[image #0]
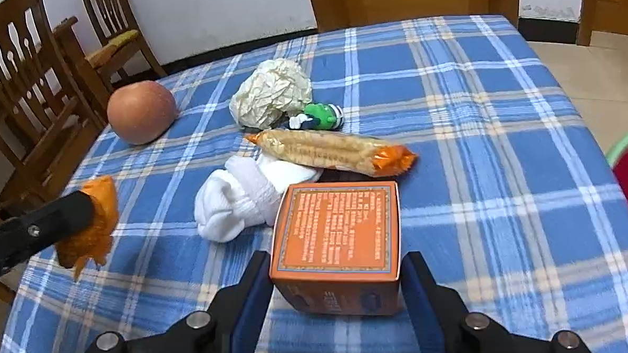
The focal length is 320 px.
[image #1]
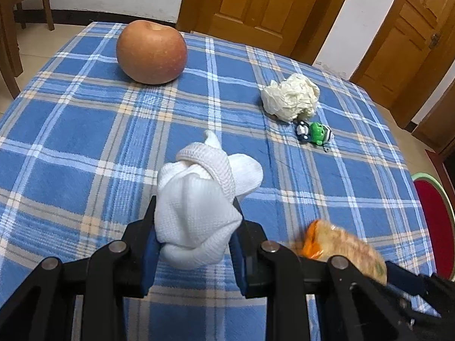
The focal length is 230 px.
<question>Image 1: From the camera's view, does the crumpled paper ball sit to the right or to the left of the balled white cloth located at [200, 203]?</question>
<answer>right</answer>
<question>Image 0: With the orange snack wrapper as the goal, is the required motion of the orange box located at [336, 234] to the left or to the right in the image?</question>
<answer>left</answer>
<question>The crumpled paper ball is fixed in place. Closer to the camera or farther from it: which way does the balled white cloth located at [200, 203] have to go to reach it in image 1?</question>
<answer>farther</answer>
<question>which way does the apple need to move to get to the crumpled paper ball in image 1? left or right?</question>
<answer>right</answer>
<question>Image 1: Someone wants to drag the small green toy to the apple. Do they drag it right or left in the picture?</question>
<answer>left</answer>
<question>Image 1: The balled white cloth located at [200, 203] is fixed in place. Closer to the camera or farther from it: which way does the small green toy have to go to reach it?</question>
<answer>closer</answer>
